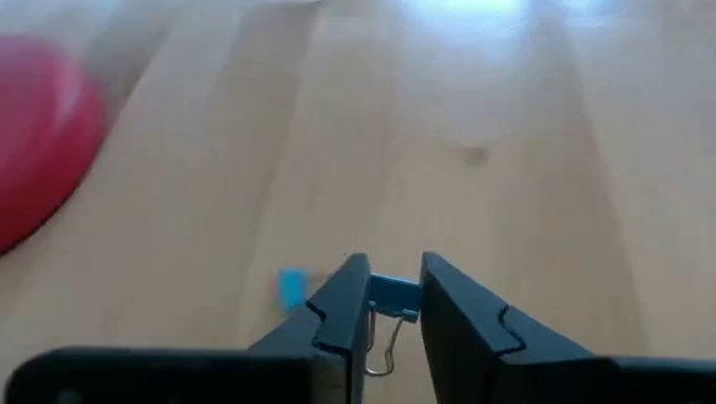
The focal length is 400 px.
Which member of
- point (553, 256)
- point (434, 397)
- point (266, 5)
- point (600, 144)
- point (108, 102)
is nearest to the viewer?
point (434, 397)

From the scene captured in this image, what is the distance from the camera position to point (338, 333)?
0.064 meters

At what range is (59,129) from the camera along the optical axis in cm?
17.6

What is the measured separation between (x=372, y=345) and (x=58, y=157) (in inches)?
6.27

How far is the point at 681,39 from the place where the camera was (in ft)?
0.689

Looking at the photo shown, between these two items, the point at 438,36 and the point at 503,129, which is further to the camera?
the point at 438,36

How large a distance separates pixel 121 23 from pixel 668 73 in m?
0.317

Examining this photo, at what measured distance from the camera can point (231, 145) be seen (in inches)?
7.46

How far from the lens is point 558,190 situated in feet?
0.539

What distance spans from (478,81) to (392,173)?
0.238 feet

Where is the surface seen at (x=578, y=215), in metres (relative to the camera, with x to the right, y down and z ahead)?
(0.087, 0.005, 0.158)

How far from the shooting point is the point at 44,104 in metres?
0.179

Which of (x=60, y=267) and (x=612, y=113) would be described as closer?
(x=60, y=267)

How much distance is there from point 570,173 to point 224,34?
206 millimetres

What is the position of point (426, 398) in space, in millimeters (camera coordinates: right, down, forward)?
(22, 62, 125)

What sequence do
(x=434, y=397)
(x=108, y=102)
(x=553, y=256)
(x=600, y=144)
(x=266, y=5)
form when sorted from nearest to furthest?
(x=434, y=397)
(x=553, y=256)
(x=600, y=144)
(x=108, y=102)
(x=266, y=5)

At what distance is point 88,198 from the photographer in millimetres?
178

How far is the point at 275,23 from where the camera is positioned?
242mm

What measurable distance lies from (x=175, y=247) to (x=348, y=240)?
71 mm

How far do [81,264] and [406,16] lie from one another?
212mm

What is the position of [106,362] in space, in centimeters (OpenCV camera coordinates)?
(-2.3, 1.4, 3.4)

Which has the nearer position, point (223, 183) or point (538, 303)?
point (538, 303)

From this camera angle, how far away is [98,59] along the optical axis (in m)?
0.235
